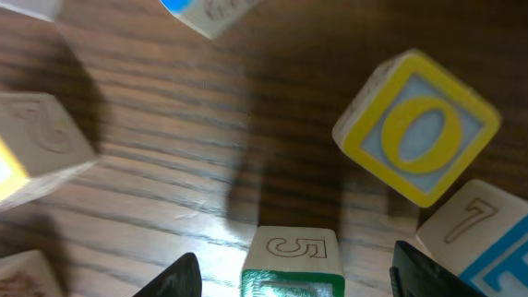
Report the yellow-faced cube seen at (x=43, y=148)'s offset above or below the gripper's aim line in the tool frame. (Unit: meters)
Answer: 0.037 up
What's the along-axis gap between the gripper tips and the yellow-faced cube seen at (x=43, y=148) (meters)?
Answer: 0.014
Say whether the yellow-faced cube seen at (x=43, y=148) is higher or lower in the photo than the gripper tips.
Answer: higher
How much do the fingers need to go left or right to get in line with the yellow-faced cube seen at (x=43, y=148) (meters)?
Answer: 0.076 to the left
